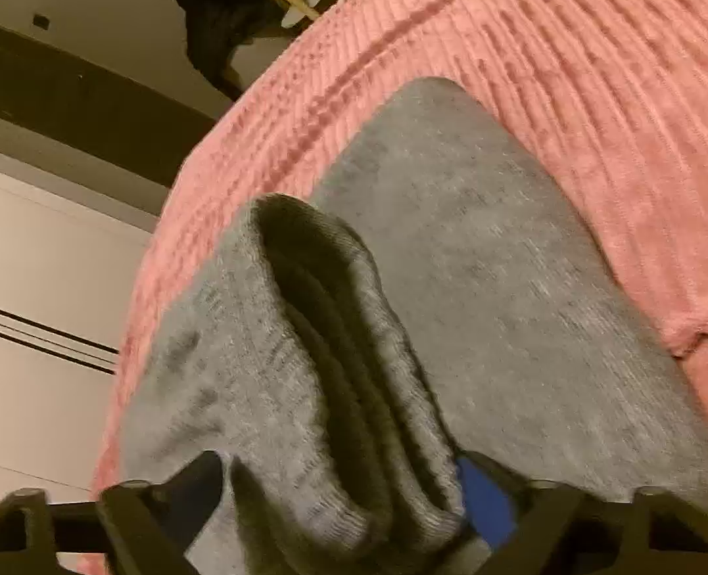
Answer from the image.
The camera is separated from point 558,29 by one hundred ninety-three millimetres.
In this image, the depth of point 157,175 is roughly two thousand eight hundred eighty-one millimetres.
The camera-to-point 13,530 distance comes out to sixty-two millimetres.
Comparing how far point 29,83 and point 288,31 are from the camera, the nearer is point 288,31.
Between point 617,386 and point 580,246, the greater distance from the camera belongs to point 580,246.
